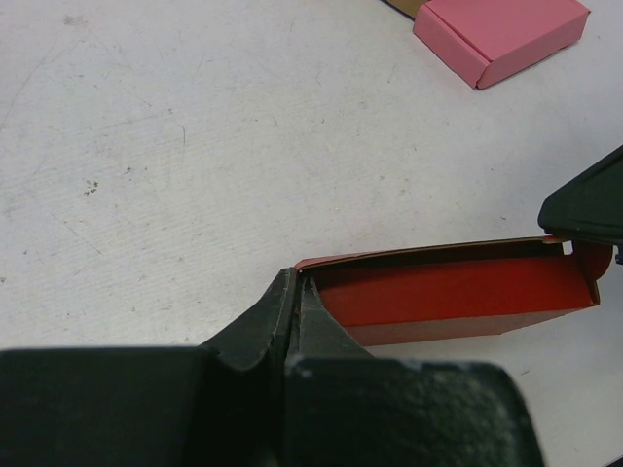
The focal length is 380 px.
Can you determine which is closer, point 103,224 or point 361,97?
point 103,224

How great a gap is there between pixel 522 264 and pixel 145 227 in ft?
0.699

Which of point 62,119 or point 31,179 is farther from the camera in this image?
point 62,119

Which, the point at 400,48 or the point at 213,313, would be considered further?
the point at 400,48

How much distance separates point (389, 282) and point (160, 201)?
170 millimetres

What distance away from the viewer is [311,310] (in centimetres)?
10.2

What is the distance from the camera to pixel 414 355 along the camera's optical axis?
0.714 feet

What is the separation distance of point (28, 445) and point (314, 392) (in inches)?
0.88

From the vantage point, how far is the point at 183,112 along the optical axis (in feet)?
0.937

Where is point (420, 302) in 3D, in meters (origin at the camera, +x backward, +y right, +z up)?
(-0.151, 0.044, -0.025)

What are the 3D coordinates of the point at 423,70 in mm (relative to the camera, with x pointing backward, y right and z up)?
(-317, 95, 140)

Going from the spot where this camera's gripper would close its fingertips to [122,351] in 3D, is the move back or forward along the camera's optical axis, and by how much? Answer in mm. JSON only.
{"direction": "back", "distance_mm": 115}

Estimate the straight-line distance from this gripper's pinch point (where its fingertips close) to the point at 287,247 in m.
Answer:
0.096

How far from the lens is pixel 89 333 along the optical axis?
0.708 feet

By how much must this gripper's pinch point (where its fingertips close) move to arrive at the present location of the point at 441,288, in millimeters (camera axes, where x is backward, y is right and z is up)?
(-4, 58, -3)

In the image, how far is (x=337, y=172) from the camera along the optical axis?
0.270 meters

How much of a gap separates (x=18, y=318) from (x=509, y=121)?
36.2 cm

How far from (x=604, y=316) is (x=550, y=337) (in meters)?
0.040

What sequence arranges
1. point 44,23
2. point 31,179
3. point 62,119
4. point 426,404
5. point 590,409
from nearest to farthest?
1. point 426,404
2. point 590,409
3. point 31,179
4. point 62,119
5. point 44,23

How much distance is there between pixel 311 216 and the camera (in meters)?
0.254

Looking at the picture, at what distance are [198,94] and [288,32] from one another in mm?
101

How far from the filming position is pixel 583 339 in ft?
0.754

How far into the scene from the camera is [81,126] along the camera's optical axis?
10.85 inches

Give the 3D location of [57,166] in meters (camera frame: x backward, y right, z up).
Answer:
(-0.260, -0.173, 0.049)

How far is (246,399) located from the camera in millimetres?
49

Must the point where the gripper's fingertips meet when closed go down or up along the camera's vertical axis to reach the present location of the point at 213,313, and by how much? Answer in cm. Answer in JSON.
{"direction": "down", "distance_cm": 2.7}

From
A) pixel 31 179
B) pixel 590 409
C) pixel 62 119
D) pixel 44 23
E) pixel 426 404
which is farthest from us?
pixel 44 23
